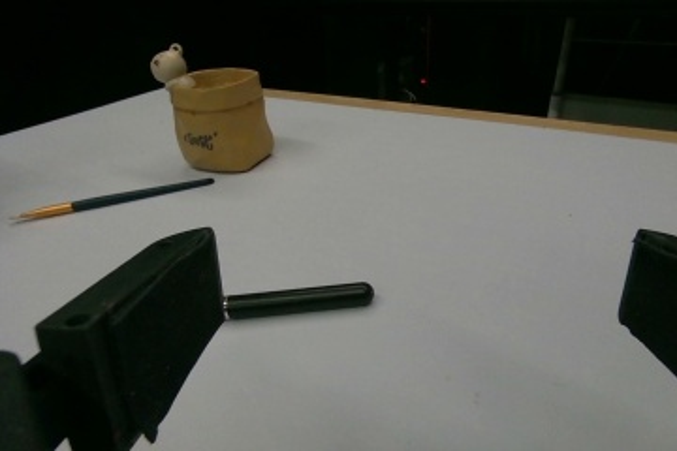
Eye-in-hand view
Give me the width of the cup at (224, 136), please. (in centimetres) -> 7.9
